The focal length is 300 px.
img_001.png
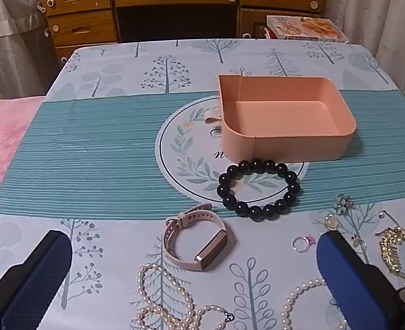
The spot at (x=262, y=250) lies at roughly 0.317m from the camera.
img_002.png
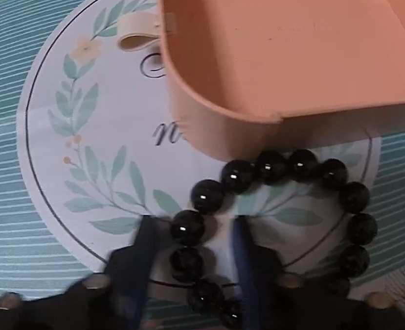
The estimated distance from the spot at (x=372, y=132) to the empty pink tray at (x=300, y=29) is 0.081m.
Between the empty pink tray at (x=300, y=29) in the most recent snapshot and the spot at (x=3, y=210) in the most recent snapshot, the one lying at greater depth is the empty pink tray at (x=300, y=29) in the most recent snapshot.
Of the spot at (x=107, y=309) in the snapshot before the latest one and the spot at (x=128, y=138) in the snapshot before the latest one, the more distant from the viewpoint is the spot at (x=128, y=138) in the snapshot before the latest one.
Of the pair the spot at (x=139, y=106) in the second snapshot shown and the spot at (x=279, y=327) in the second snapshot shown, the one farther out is the spot at (x=139, y=106) in the second snapshot shown.
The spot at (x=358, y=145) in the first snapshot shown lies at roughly 0.416m from the camera.
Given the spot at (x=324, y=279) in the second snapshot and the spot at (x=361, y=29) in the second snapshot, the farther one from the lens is the spot at (x=361, y=29) in the second snapshot.
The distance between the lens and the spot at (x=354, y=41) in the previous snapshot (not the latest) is 0.927m.
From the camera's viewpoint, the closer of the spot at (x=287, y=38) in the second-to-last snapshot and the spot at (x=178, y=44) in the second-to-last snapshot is the spot at (x=178, y=44) in the second-to-last snapshot.
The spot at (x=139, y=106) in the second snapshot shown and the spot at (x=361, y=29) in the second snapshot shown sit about 0.162m from each other.
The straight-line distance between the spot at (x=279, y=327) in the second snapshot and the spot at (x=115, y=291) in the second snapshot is 0.047m.
